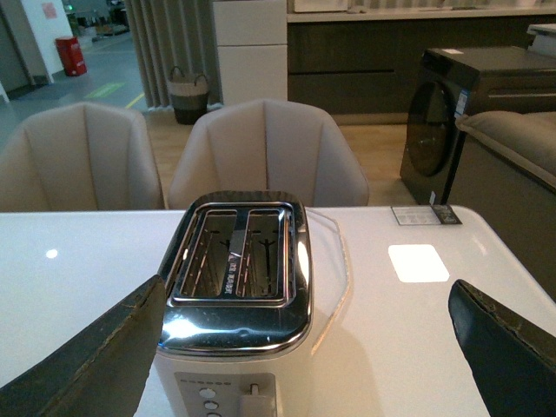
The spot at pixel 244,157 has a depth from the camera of 918 mm.
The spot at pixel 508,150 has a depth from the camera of 1297 mm.
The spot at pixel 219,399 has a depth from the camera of 303 mm.
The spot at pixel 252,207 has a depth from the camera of 435 mm.
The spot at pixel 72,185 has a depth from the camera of 972 mm.
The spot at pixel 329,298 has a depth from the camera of 558 mm.
